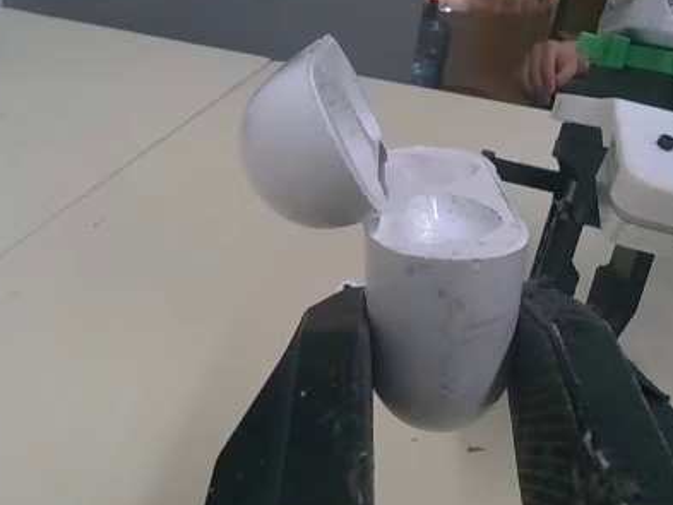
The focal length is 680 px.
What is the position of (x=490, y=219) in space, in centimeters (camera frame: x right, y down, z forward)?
(1.9, -0.4, 8.2)

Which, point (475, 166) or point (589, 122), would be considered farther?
point (589, 122)

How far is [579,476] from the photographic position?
0.202ft

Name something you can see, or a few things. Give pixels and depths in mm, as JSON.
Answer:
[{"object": "case", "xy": [439, 288], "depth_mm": 76}]

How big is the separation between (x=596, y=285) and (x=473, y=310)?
0.218m

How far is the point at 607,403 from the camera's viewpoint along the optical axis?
6.4 cm

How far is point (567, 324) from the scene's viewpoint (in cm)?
7.7

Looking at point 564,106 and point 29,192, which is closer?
point 564,106

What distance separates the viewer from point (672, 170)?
0.613 ft

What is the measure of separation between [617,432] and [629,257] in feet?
0.685

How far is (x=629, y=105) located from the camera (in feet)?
0.698

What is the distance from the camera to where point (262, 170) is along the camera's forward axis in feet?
0.270

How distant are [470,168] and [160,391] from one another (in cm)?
18.8

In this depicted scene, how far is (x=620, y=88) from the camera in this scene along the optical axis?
0.244m

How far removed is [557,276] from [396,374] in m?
0.223

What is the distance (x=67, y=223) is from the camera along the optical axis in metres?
0.355

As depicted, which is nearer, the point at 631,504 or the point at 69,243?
the point at 631,504

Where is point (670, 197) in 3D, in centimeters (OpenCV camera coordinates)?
(9.3, -1.5, 18.1)
